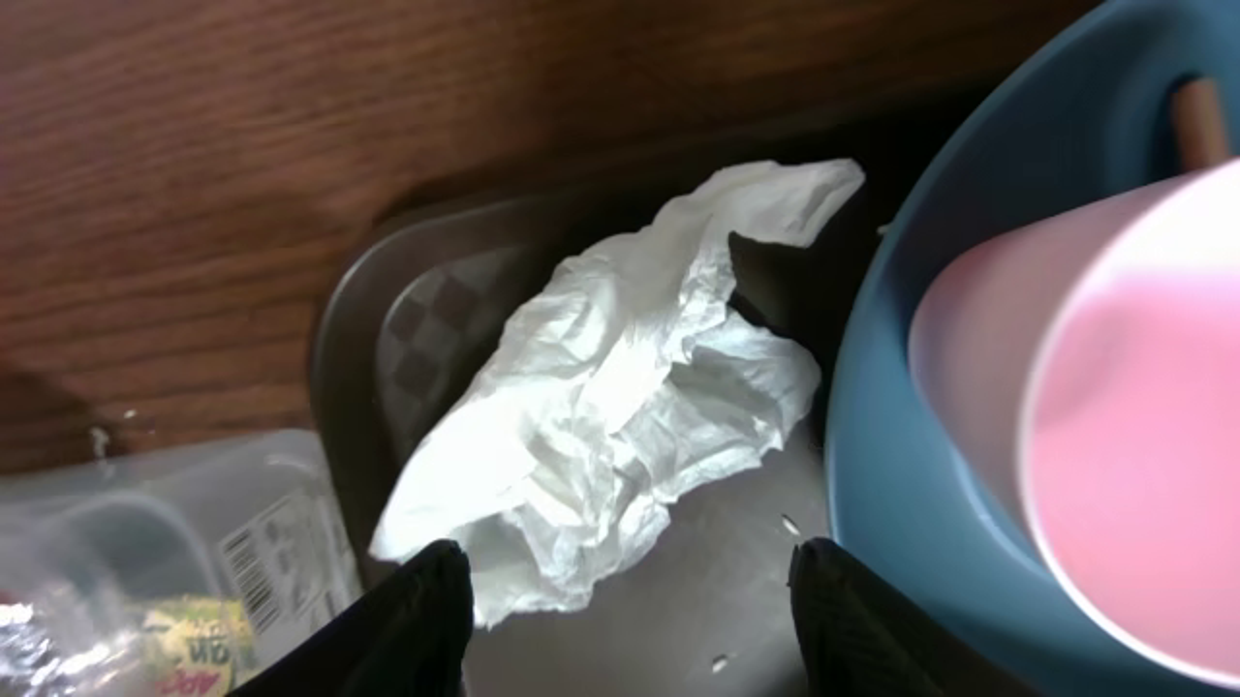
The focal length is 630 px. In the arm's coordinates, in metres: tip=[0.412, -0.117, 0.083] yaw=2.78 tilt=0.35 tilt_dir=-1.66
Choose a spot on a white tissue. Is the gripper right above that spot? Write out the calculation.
White tissue: at (634, 397)
Going straight down, the gripper lands at: (645, 451)
Offset right in the image ≈ -0.003 m
Offset up in the image ≈ 0.014 m
Image right, in the arm's axes = (cos(yaw), sin(yaw)) = (cos(2.78), sin(2.78)) = (-0.935, 0.354)
Image up, in the arm's axes = (-sin(yaw), cos(yaw)) = (-0.354, -0.935)
Move = offset right · image right + offset up · image up = -0.003 · (-0.935, 0.354) + 0.014 · (-0.354, -0.935) = (-0.002, -0.014) m
Target = tip + move = (0.412, -0.117) + (-0.002, -0.014) = (0.410, -0.131) m
Distance to move = √((-0.002)² + (-0.014)²) = 0.014 m
Lined up (within 0.02 m)? 0.014 < 0.02, so yes
